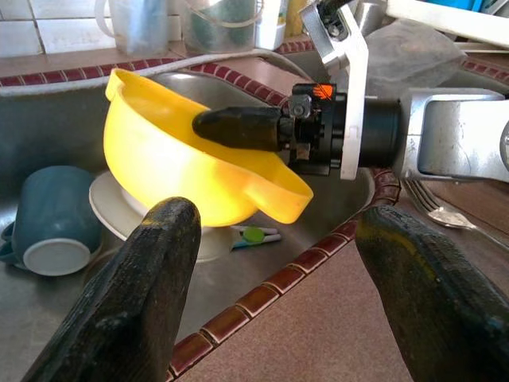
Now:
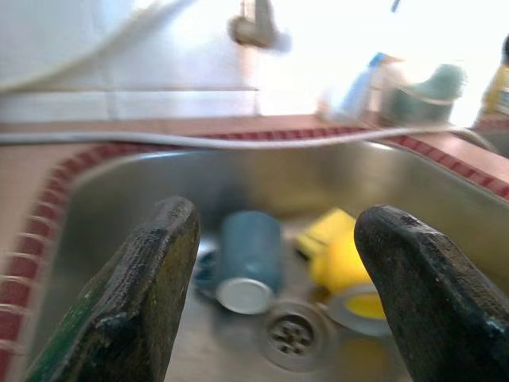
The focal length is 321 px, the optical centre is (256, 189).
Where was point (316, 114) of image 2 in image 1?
[115, 46]
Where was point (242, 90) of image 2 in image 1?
[9, 21]
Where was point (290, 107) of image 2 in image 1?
[85, 41]
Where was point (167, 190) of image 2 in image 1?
out of view
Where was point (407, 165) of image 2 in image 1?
[217, 92]
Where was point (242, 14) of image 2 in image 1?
out of view
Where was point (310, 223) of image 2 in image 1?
hidden
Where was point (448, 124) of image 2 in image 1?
[253, 48]
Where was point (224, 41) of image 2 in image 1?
out of view
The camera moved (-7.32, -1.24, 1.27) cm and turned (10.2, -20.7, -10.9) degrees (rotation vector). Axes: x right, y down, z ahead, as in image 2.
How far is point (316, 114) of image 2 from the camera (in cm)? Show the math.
In image 1: (115, 46)
Lens distortion: small
With the camera's turn undone = (115, 46) rotated by (-10.2, 20.7, 10.9) degrees = (263, 107)
Parallax in x = 263 - 316 = -53 px
Pixels from centre = 263 - 256 = 7 px
Depth = (focal length * move right - pixels from centre * move ahead) / parallax = (321 * (-7.32) - 7 * 1.27) / (-53) = (-2349.72 - 8.89) / (-53) = -2358.61 / (-53) = 44.5 cm
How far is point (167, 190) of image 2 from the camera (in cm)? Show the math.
In image 1: out of view, so can't triangulate
Estimated depth ~ 35.3 cm
